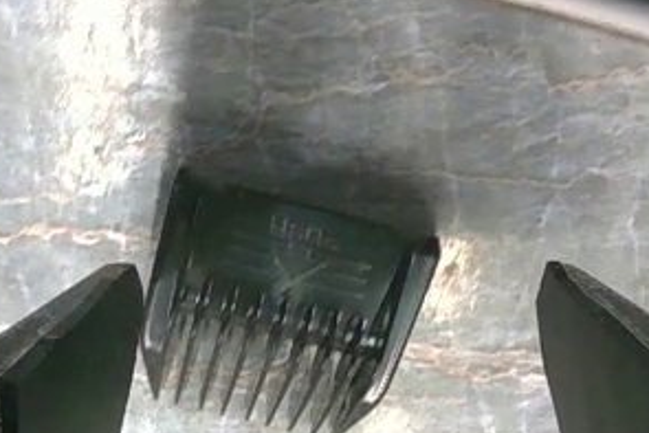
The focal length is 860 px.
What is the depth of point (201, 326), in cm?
16.1
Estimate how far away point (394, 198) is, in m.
0.160
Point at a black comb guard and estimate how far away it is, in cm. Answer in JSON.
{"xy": [282, 304], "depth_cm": 15.8}
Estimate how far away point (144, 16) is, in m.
0.148
